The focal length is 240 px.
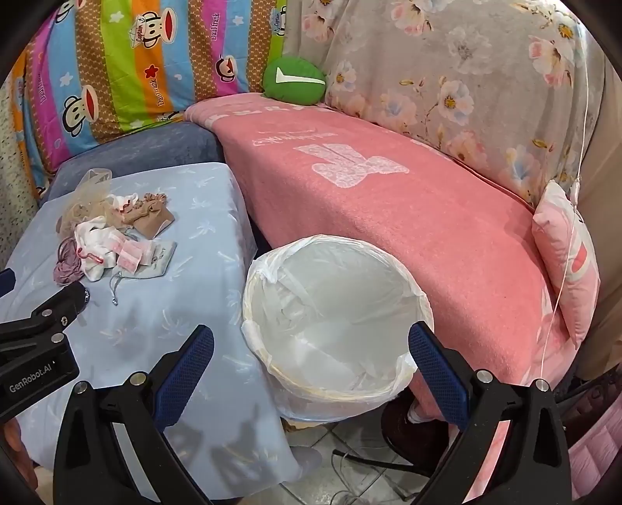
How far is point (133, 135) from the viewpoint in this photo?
29.52 inches

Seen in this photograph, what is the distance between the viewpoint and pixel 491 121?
0.554 m

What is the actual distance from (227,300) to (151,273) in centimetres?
12.9

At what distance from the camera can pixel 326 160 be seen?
52.2cm

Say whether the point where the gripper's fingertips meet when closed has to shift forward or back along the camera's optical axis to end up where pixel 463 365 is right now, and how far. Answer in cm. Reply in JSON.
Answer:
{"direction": "back", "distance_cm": 5.6}

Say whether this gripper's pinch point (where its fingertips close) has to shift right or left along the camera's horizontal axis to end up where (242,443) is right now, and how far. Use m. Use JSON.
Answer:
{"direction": "left", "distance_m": 0.068}

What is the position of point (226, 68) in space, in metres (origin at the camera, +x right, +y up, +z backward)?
(-0.411, 0.922, -0.823)

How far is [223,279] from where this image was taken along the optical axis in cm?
30.8

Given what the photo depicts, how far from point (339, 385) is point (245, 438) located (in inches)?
11.46

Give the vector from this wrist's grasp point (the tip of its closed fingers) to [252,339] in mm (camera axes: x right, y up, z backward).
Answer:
(-65, -46, -112)

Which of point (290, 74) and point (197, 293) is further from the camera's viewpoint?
point (290, 74)

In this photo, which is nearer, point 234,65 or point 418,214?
point 418,214

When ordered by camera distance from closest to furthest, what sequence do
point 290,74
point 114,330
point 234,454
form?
point 234,454 < point 114,330 < point 290,74

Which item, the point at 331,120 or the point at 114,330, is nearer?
the point at 114,330

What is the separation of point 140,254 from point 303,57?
1352 millimetres

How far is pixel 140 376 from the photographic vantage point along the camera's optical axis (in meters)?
0.063

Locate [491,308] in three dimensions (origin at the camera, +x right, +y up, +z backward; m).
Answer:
(0.273, -0.072, -0.288)

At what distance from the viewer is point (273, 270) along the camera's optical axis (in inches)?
12.68

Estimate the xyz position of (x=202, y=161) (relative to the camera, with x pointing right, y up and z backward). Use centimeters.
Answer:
(-40.5, 36.9, -76.7)

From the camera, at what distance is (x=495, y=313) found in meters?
0.282

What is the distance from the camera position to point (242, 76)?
0.938 m

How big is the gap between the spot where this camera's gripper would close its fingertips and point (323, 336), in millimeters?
391

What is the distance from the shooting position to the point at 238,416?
193 mm

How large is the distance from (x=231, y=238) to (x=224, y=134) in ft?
1.716

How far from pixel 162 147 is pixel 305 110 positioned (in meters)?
0.625

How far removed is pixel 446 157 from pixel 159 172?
967 millimetres

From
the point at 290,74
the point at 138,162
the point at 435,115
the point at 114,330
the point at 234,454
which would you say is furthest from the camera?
the point at 290,74
